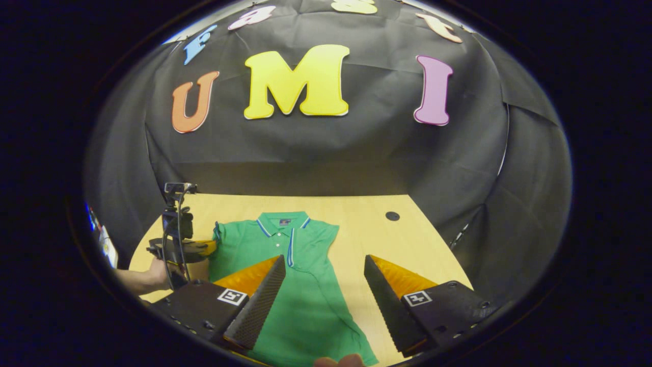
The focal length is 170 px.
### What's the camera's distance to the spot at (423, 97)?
Depth: 38.4 centimetres.

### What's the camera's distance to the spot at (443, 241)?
Depth: 41.0 centimetres.

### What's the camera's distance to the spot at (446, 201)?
Depth: 58.3 centimetres.

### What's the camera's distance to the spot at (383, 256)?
Depth: 39.3 centimetres.

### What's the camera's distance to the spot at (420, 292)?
Depth: 6.3 centimetres.

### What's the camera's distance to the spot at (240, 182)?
Depth: 59.1 centimetres.

